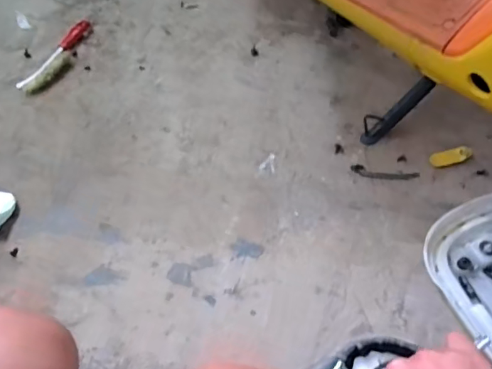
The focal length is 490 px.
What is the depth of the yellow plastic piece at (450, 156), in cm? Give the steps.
Opposite edges: (429, 162), (472, 151)
Real size ≈ 7.9 cm
Size in pixels = √((472 - 429)² + (162 - 151)²) = 44 px
Depth = focal length × real size / size in pixels = 490 × 7.9 / 44 = 88.0 cm
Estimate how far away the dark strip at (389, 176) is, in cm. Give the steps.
Opposite edges: (350, 166), (418, 176)
Real size ≈ 12.3 cm
Size in pixels = √((418 - 350)² + (176 - 166)²) = 69 px
Depth = focal length × real size / size in pixels = 490 × 12.3 / 69 = 87.3 cm
